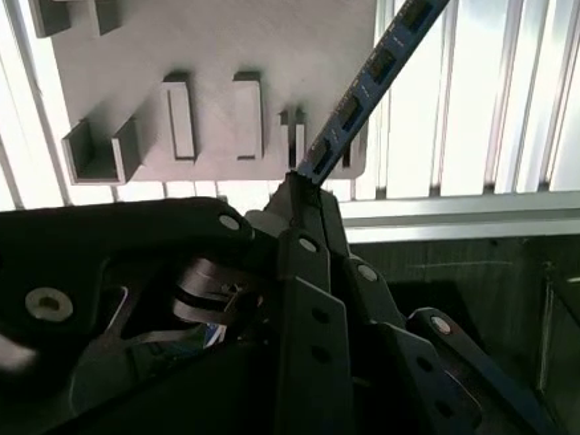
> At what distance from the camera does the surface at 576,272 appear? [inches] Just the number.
53.0
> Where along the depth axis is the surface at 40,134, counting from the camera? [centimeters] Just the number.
37.5
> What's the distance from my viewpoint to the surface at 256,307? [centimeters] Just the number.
11.7
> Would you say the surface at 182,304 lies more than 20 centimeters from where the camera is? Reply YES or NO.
NO
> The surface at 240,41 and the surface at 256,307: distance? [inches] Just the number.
10.2
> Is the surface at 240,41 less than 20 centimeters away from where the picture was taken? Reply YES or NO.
NO
